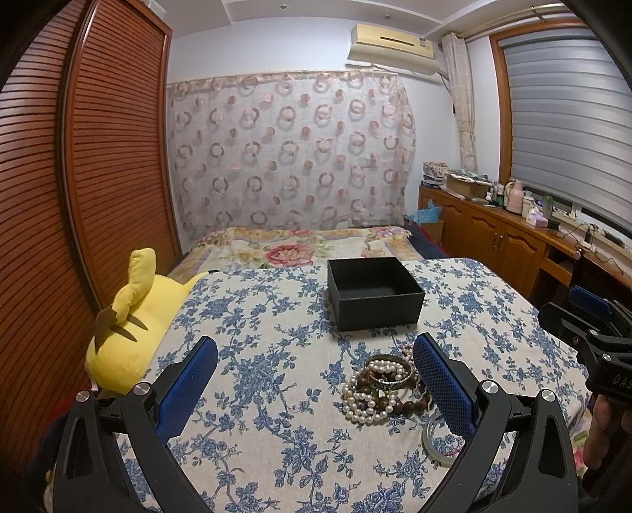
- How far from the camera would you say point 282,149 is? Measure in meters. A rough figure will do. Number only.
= 2.0
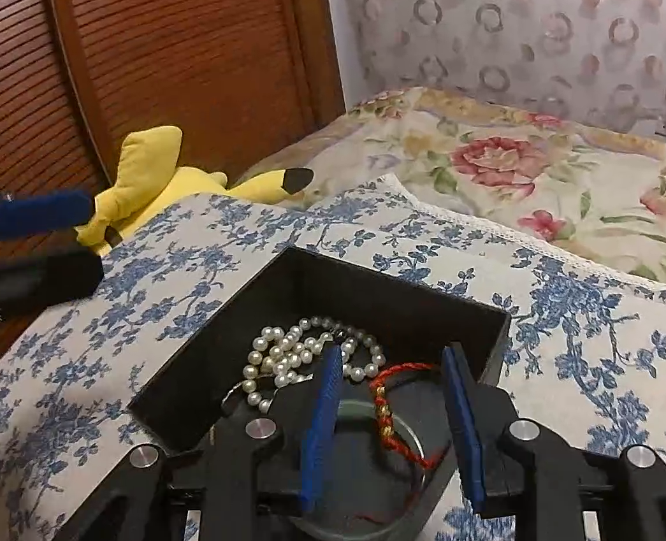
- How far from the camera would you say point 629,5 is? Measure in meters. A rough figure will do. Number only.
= 1.0
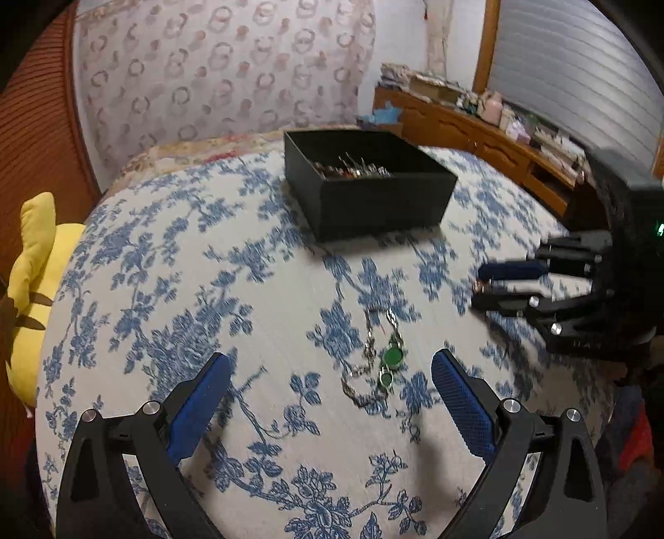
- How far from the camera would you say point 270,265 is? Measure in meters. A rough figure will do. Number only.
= 0.2
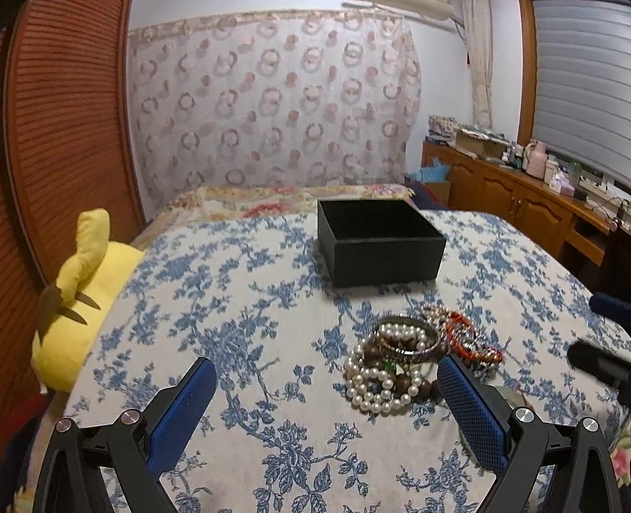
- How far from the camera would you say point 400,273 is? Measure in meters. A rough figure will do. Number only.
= 0.3
